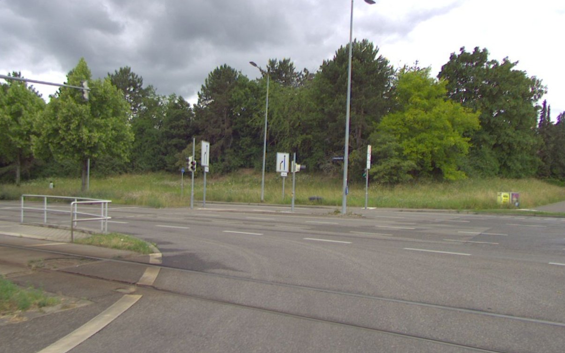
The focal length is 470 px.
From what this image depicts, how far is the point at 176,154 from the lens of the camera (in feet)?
191

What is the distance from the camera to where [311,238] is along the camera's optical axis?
14323 mm

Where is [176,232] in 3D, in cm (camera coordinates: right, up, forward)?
(-356, -181, 1538)

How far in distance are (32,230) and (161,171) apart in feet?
150

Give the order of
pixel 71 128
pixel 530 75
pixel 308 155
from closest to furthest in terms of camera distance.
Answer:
1. pixel 71 128
2. pixel 308 155
3. pixel 530 75

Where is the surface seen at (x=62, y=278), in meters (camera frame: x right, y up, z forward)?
(-3.78, -1.67, 7.54)

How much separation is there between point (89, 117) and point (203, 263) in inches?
1102

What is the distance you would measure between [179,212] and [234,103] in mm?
31910

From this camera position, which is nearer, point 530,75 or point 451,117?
point 451,117

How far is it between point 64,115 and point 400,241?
86.3 feet

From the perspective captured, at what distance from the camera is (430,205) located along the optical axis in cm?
3467

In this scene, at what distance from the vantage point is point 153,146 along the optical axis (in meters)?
60.3

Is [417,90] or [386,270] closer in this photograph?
[386,270]

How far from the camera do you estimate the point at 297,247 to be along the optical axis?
39.5 feet

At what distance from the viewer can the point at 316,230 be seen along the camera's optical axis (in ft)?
55.9

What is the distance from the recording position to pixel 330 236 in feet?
48.9

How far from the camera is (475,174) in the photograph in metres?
54.7

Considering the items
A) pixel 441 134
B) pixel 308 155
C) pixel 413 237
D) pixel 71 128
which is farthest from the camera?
pixel 308 155

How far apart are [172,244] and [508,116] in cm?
5569

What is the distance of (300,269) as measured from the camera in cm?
887

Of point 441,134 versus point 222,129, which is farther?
point 222,129

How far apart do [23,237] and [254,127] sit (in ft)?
136

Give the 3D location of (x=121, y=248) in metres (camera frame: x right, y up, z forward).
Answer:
(-3.83, -1.65, 10.62)
